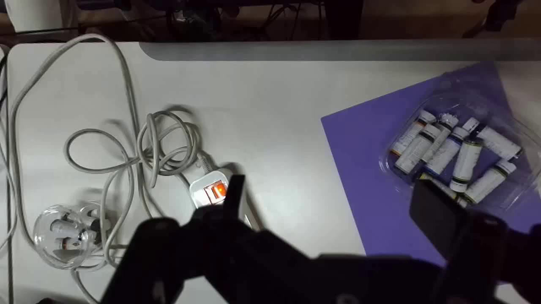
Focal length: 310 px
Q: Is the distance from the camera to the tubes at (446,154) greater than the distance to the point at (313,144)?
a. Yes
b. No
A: b
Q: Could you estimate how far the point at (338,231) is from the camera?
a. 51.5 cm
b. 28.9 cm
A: a
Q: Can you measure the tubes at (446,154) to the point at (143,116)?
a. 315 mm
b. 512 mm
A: b
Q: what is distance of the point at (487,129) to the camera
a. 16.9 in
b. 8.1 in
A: a
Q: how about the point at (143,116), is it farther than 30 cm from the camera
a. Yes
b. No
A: a
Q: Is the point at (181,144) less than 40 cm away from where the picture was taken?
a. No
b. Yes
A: a
